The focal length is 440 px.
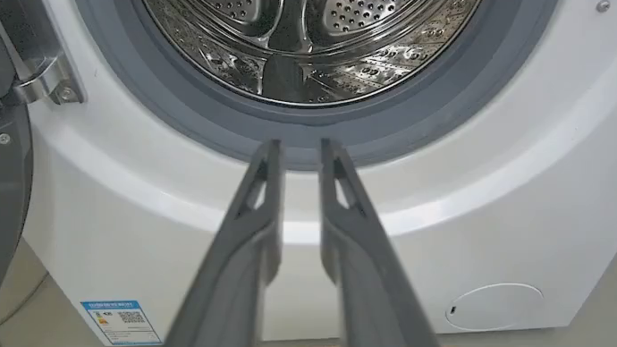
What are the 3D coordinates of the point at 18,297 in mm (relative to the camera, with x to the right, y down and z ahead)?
(-460, 195, 700)

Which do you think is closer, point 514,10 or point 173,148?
point 514,10

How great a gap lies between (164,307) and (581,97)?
1.586ft

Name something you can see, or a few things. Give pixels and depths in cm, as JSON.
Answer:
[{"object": "washing machine", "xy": [545, 173], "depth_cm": 37.9}]

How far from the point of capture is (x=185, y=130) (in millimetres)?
369

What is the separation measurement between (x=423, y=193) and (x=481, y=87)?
0.12 metres

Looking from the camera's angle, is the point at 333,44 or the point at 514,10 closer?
the point at 514,10

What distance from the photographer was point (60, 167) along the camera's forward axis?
1.225 ft

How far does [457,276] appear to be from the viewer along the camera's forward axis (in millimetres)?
489

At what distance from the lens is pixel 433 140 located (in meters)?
0.38

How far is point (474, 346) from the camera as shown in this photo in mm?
595

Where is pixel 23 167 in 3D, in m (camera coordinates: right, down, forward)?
(-0.207, -0.004, 0.313)

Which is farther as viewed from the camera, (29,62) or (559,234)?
(559,234)

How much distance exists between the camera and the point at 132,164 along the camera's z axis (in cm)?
39.7

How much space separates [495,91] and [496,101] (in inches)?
0.55

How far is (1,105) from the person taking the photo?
29.3 cm

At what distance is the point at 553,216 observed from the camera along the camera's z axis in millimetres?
422

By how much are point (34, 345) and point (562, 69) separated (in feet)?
2.45
